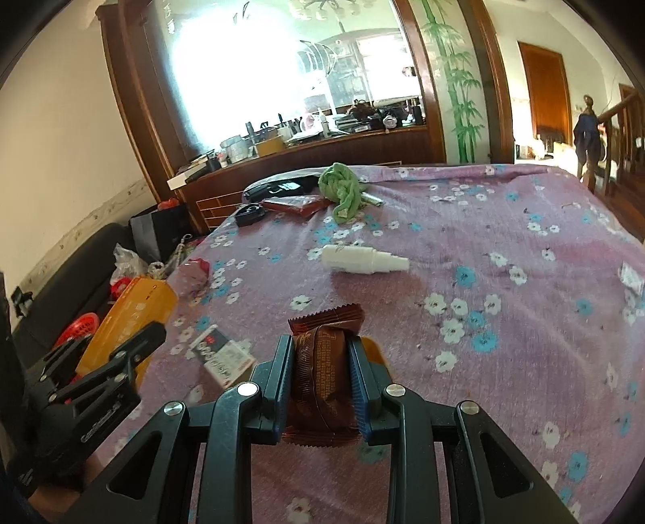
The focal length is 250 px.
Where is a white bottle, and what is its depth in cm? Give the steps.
Pixel: (352, 259)
Endpoints: (321, 256), (409, 264)
Size in pixels = sqrt((409 - 321)^2 + (264 - 256)^2) = 88 px
Actual size ≈ 10.0 cm
Depth = focal length * actual size / size in pixels = 250 * 10.0 / 88 = 28.4 cm
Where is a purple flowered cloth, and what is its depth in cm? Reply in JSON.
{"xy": [511, 312], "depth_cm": 17.8}
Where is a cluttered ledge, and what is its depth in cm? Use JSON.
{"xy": [218, 190], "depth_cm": 99.8}
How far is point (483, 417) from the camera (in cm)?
5.7
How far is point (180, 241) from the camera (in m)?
1.185
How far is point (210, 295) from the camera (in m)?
0.335
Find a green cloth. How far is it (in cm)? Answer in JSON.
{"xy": [339, 184], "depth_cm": 43.3}
